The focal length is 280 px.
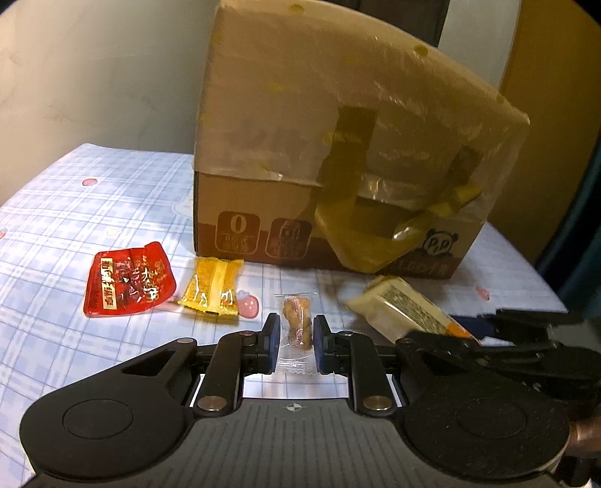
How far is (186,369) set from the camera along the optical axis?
0.259ft

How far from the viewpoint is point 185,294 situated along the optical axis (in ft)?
0.70

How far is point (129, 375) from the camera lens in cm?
6.4

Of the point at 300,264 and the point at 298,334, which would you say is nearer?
the point at 298,334

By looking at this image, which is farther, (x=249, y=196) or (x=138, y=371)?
(x=249, y=196)

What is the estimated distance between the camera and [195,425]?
0.167 ft

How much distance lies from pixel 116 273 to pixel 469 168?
335 millimetres

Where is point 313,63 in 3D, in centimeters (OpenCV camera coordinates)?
(1.2, -13.1, 16.3)

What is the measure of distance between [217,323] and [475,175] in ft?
0.88

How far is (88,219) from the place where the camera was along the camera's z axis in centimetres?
26.9

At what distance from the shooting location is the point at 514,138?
19.8 cm

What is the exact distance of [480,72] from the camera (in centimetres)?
87.3

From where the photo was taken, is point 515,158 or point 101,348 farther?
point 515,158

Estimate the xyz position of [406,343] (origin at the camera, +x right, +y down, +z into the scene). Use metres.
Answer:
(0.040, 0.033, 0.093)

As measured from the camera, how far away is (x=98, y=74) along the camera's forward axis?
713mm

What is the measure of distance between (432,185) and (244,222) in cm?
17.3

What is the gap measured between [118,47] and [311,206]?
3.751 ft

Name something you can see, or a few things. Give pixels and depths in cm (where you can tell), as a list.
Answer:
- small clear-wrapped snack (298, 322)
- counter (75, 210): 27.6 cm
